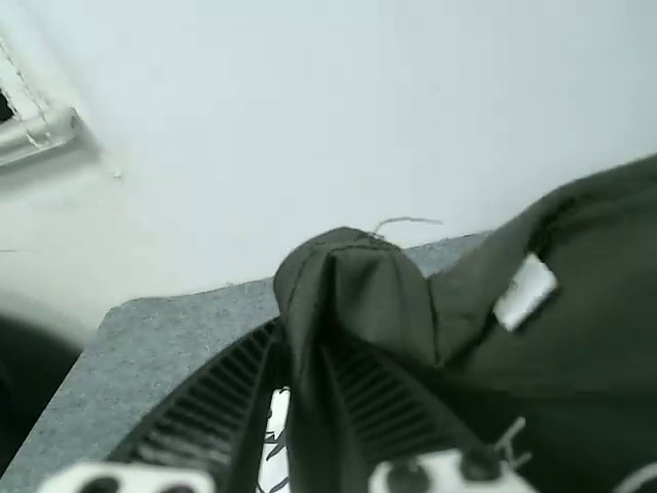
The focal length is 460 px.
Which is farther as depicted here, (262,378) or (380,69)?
(380,69)

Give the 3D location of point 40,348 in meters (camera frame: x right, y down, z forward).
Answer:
(-0.401, 0.140, 0.651)

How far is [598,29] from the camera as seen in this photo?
426mm

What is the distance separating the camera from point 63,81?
47.8cm

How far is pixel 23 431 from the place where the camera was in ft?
1.815

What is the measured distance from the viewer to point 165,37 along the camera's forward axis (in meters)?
0.446

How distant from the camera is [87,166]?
54.0 centimetres

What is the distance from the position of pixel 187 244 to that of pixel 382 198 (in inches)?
10.22

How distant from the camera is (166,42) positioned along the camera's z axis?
1.475ft

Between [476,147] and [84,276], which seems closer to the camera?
[476,147]

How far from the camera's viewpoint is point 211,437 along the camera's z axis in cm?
8.7

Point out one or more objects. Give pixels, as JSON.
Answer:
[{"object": "white tag", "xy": [527, 290]}, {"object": "dark olive shirt", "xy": [575, 340]}]

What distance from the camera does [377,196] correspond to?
0.541 m

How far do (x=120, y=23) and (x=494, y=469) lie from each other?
49.4 cm

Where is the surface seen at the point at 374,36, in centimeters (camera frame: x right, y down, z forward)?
(4.5, -20.0, 43.9)

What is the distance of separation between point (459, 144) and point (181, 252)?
0.372 meters

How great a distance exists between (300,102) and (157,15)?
153mm

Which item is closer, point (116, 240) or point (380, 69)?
point (380, 69)
